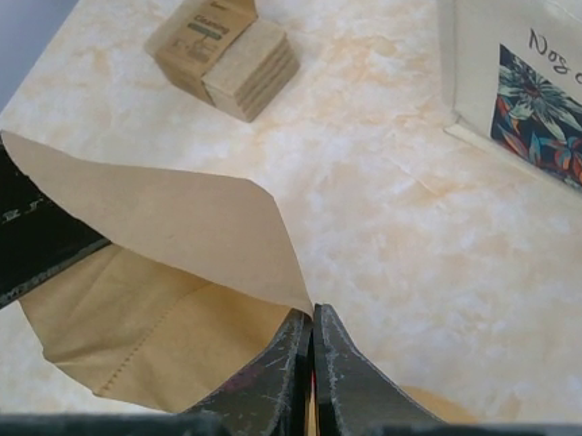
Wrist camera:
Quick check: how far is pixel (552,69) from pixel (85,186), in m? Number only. 0.301
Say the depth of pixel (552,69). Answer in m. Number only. 0.339
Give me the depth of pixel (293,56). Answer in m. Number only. 0.602
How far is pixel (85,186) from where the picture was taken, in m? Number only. 0.174
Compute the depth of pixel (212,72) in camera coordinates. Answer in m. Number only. 0.580
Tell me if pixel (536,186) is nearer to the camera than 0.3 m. no
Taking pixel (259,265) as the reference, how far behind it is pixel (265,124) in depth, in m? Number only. 0.433
